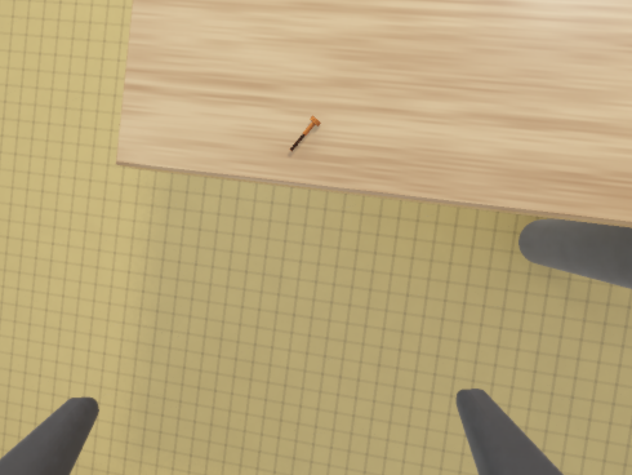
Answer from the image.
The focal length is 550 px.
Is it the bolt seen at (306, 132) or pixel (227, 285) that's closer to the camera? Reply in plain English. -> Between pixel (227, 285) and the bolt seen at (306, 132), the nearer to the camera turns out to be the bolt seen at (306, 132).
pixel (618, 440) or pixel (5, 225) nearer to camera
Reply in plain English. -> Between pixel (618, 440) and pixel (5, 225), the one closer to the camera is pixel (618, 440).
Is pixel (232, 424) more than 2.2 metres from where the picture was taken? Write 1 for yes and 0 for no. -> 0
